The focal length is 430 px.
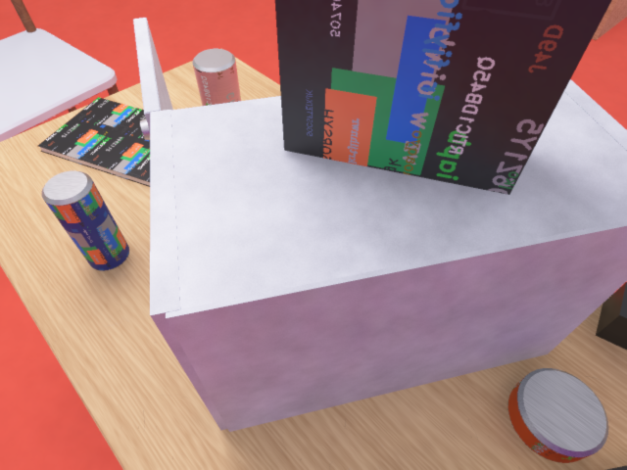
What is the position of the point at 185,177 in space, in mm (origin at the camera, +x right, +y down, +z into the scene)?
(-94, -42, 315)

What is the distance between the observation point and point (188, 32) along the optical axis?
222.6cm

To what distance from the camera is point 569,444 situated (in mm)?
399

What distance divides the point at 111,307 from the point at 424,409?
0.386m

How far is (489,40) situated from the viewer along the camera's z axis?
231mm

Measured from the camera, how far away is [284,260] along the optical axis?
26.9 cm

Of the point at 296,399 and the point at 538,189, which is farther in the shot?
the point at 296,399

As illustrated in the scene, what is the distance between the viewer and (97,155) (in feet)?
2.237

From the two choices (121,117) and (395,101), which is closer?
(395,101)

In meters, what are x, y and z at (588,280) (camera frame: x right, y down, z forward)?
(0.224, 0.037, 0.348)

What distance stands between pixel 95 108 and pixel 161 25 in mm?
1802

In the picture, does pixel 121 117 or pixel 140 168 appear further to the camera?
pixel 121 117

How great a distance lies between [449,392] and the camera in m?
0.463

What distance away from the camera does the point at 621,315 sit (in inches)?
18.34

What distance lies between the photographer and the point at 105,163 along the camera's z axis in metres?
0.670

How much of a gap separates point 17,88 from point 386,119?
1.182 metres

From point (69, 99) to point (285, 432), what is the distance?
1023 mm
